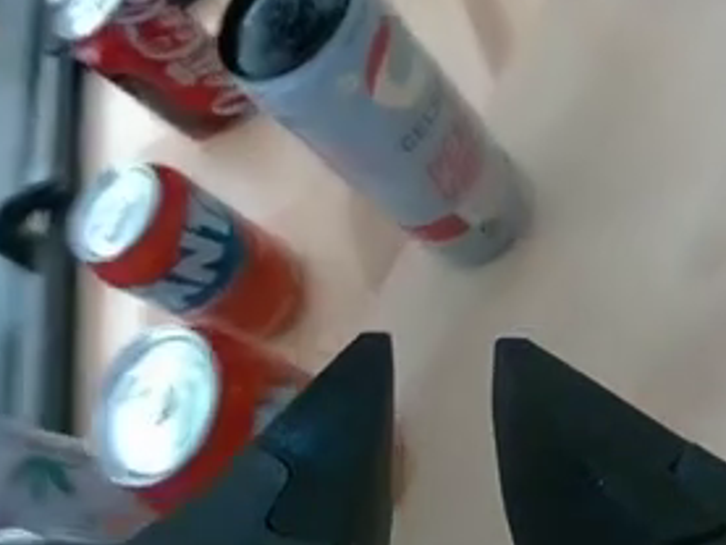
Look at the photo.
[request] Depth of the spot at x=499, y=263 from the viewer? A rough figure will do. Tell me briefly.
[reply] The spot at x=499, y=263 sits 38 centimetres from the camera.
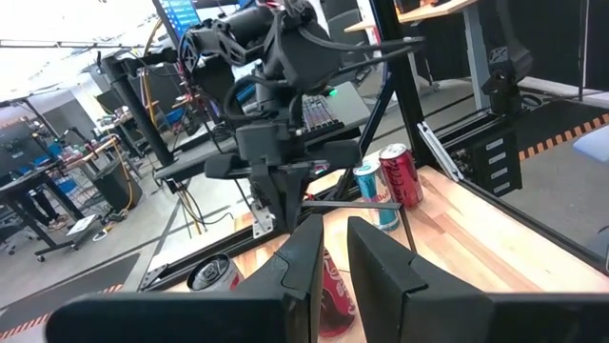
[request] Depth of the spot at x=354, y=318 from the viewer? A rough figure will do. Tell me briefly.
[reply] The spot at x=354, y=318 sits 40 centimetres from the camera.
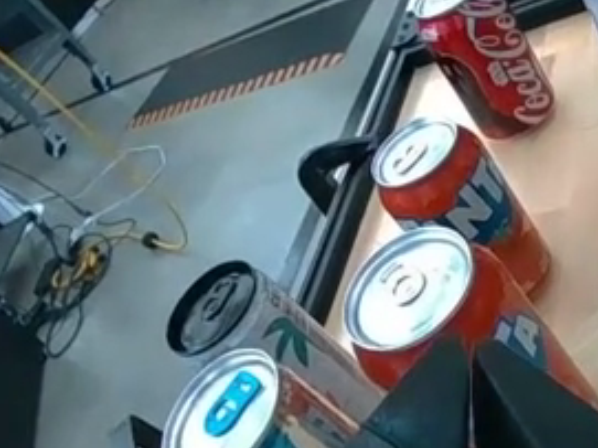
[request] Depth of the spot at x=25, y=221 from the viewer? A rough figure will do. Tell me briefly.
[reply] The spot at x=25, y=221 sits 341 centimetres from the camera.
